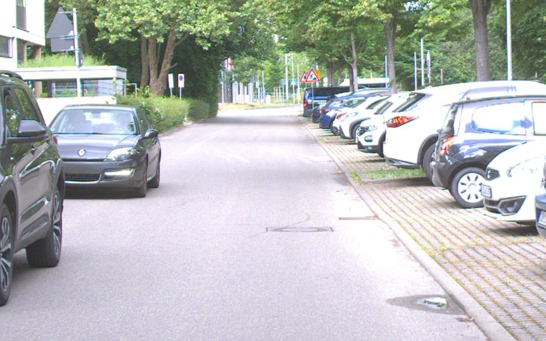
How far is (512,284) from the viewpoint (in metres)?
14.0

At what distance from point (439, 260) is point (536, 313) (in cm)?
446

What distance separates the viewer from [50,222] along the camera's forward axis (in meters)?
14.3

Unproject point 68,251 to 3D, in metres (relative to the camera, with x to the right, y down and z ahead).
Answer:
(-1.86, 0.73, 15.67)

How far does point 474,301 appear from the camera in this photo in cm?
1294

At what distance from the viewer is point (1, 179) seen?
41.2 ft

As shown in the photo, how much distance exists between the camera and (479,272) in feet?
49.4

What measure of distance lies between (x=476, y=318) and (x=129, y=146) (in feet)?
48.3

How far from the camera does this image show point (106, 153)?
85.6ft

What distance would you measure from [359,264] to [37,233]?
391cm

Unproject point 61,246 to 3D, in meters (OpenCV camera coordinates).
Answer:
(-1.91, 0.68, 15.61)

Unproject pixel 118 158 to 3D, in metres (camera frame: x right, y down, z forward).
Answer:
(-2.34, -0.18, 26.13)

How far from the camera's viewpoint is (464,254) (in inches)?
659

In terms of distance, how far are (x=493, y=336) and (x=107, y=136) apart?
1636cm

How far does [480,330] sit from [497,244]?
6171 millimetres

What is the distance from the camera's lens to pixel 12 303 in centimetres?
1277

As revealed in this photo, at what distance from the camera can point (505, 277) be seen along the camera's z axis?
47.6ft
